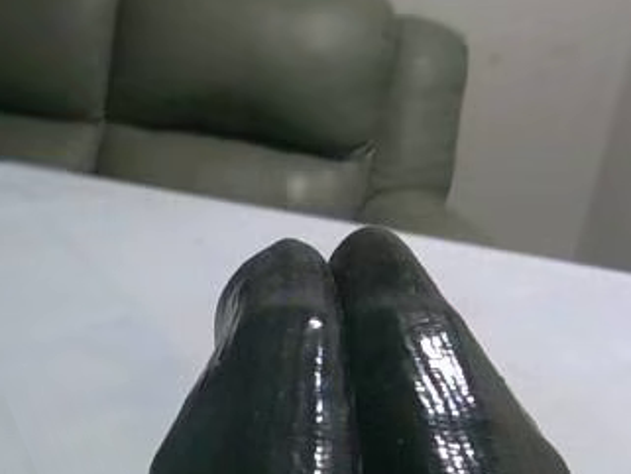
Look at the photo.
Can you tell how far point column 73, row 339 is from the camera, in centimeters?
46.8 cm.
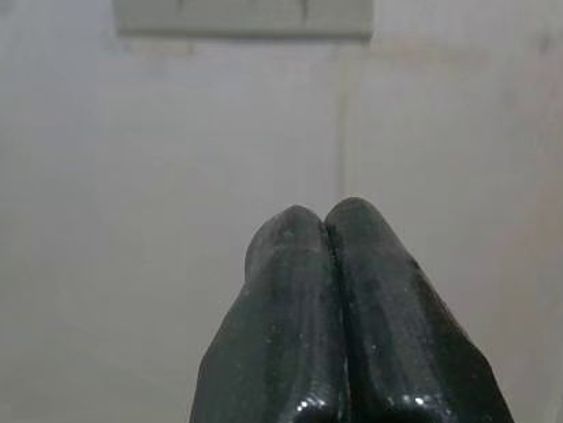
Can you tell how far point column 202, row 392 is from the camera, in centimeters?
6.3 cm.
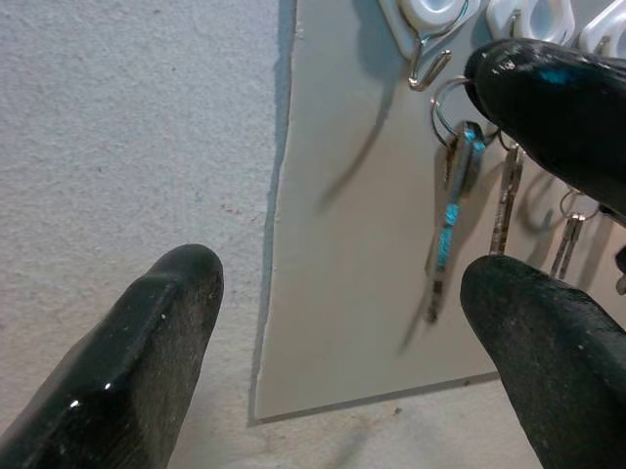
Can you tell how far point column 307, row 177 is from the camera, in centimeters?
15.9 cm.
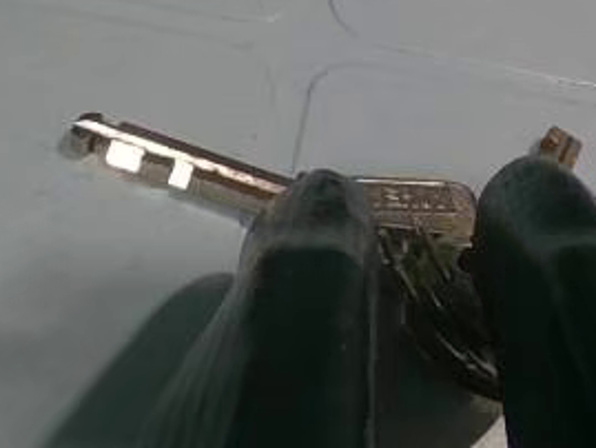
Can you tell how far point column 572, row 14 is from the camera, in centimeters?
16.2 cm.
